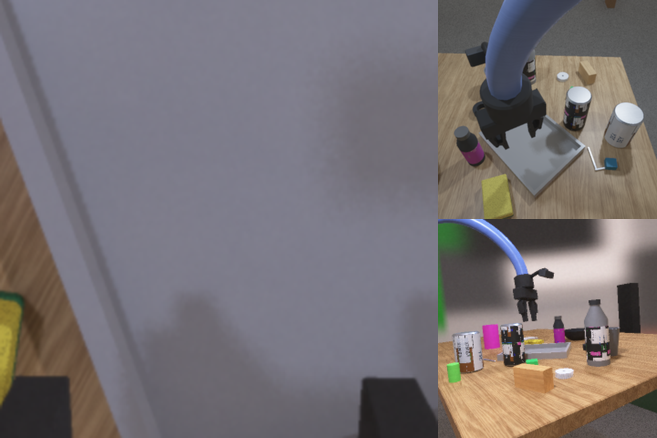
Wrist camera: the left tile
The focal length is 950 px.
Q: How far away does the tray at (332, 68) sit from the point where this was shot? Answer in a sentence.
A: The tray at (332, 68) is at a depth of 0.267 meters.
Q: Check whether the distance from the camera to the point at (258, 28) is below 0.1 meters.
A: No
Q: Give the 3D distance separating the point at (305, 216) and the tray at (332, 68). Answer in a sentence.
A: The 3D distance between the point at (305, 216) and the tray at (332, 68) comes to 0.043 meters.
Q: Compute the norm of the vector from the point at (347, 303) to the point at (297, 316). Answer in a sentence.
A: The estimated distance from the point at (297, 316) to the point at (347, 303) is 0.015 meters.
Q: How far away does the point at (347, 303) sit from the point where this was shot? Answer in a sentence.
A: The camera sees the point at (347, 303) at a depth of 0.286 meters.
